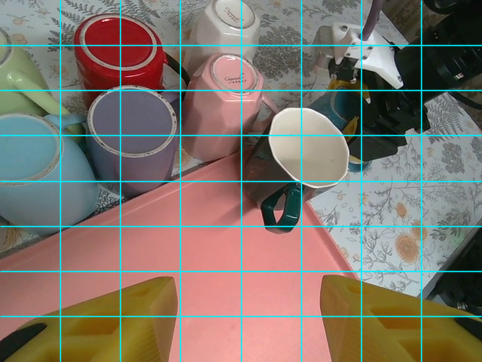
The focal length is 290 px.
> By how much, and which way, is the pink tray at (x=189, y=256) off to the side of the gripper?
2.3 inches left, roughly.
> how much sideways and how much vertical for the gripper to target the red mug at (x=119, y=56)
Move 4.7 inches left and 2.3 inches up.
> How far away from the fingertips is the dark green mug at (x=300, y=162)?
That's about 9.4 inches.
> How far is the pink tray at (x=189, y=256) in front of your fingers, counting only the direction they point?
The pink tray at (x=189, y=256): 6.8 inches.
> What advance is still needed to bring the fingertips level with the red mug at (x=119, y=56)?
Roughly 9.0 inches ahead of the tips.
